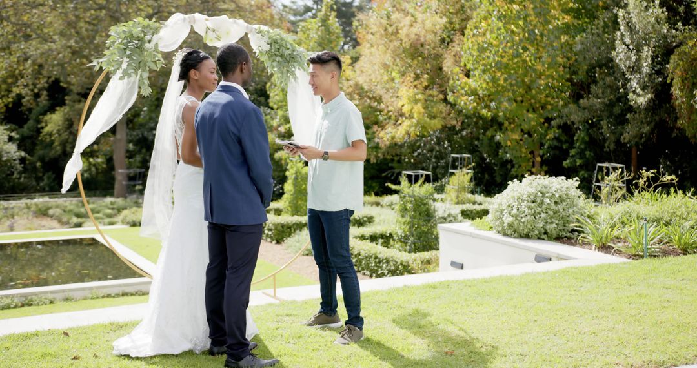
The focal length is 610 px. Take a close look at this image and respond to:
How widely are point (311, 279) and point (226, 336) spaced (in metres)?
4.89

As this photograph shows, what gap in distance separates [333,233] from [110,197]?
1815 cm

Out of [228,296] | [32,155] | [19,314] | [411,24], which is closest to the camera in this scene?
[228,296]

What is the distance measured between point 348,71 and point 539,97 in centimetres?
657

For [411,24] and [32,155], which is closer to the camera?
[411,24]

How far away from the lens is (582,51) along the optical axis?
1405 cm

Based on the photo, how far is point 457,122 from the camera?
1792 cm

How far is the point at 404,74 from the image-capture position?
58.1 feet

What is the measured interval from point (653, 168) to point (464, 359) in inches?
489

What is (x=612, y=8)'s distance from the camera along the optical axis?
46.0 feet

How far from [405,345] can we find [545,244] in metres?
4.11

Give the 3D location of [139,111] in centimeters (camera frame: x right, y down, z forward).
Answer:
(-777, -269, 2277)

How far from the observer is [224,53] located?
11.9ft

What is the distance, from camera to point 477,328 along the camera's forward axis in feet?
14.5

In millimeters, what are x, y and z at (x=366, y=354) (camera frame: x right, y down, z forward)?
(116, 1073, 3873)

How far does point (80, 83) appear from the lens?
1842 centimetres

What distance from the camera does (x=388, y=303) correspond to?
5.14 metres

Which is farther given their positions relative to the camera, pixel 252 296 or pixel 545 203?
pixel 545 203

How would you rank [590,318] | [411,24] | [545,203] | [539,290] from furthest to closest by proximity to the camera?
[411,24], [545,203], [539,290], [590,318]

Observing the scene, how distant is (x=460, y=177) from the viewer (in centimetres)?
1513

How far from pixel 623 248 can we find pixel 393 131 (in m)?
10.3

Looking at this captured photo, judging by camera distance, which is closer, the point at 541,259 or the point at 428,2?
the point at 541,259

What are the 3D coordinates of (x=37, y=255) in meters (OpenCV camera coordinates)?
(-5.15, 1.18, 10.18)
